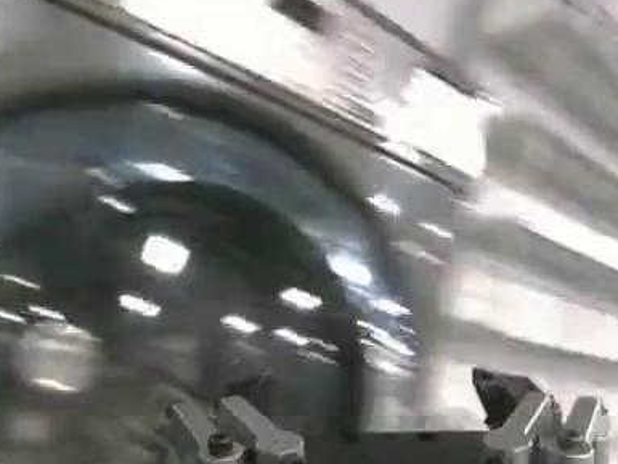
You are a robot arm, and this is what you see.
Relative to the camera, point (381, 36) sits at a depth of 552 mm.
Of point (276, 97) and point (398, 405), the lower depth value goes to point (276, 97).
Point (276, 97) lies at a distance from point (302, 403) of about 308 mm.
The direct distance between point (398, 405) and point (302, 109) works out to 346 mm.
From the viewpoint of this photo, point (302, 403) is 553 mm away.
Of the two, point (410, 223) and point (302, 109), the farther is point (410, 223).
